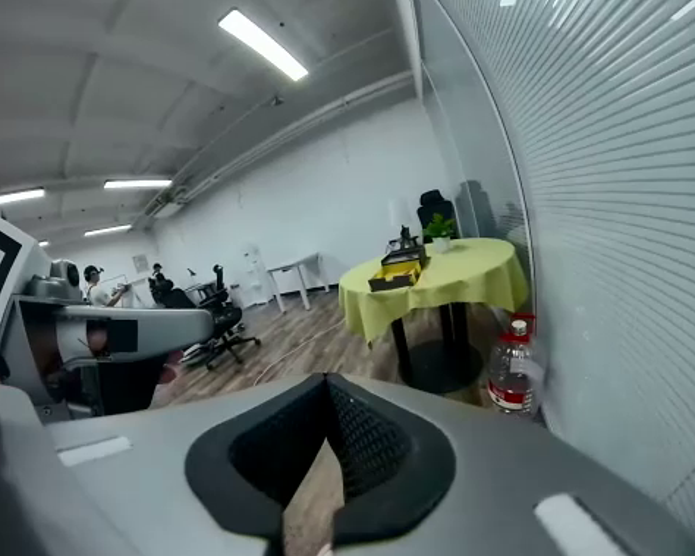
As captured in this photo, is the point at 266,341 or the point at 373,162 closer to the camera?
the point at 266,341

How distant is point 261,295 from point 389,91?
4.259m

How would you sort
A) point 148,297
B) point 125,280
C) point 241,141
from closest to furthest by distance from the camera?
point 241,141
point 125,280
point 148,297

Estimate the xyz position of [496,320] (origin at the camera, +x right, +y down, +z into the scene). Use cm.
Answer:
(118.9, 35.3, 161.6)

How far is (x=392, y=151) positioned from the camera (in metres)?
3.010

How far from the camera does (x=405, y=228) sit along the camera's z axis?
4.960 ft

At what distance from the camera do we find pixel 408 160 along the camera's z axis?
297.9cm

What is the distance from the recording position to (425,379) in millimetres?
1310

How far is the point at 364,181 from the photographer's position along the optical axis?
328.5 cm

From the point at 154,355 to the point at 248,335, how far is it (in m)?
3.100

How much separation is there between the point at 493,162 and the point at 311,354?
6.544 ft

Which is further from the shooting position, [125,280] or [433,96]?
[125,280]

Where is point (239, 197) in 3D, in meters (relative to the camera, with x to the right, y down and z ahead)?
(-2.219, -1.655, 4.069)

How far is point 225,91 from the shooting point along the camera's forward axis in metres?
2.427

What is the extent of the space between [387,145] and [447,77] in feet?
6.614

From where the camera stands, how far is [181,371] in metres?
2.158

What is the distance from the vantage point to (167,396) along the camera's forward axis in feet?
5.559

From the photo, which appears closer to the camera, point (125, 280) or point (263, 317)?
point (263, 317)

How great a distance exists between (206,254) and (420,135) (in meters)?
5.252

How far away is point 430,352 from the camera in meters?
1.546

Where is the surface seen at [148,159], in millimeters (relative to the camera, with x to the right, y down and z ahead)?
(-3960, -2331, 3059)

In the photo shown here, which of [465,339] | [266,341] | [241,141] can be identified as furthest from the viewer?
[241,141]

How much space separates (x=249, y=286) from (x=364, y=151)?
11.315ft
